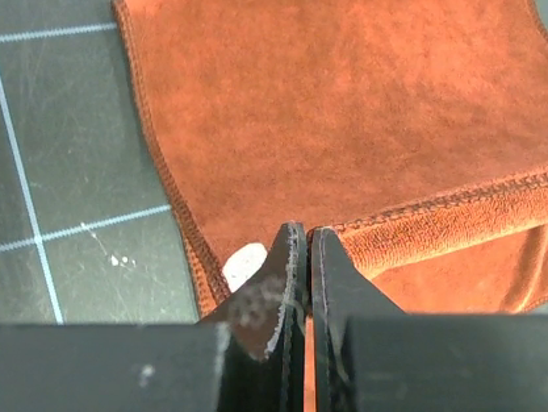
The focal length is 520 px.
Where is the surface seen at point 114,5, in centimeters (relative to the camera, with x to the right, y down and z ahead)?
(-9.0, -11.4, 29.6)

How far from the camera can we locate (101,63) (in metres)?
0.30

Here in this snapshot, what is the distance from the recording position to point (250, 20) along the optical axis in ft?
1.04

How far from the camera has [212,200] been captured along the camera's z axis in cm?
27.8

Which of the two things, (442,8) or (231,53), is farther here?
(442,8)

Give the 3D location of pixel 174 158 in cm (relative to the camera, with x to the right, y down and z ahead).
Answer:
(-5.6, -2.7, 30.1)

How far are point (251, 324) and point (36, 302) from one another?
9.79 inches

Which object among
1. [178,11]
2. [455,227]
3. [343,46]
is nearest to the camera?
[455,227]

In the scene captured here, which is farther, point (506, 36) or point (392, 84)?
point (506, 36)

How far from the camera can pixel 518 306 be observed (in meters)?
0.40

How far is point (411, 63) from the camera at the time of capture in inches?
13.64

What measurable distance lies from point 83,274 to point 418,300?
0.732ft

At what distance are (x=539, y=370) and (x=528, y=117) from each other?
1.092 ft

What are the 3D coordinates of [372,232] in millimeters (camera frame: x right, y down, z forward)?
(34, 9, 178)

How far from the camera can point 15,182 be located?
11.29 inches

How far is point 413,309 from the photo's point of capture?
0.37 meters

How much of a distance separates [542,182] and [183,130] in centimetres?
19.6

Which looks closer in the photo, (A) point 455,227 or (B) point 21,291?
(A) point 455,227

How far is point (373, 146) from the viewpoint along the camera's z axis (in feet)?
1.02

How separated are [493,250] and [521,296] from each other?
0.05 meters

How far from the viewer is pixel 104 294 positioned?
30.5 cm

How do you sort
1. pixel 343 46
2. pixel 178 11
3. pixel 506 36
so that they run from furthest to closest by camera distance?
pixel 506 36, pixel 343 46, pixel 178 11

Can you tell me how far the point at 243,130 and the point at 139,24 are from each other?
0.09 metres
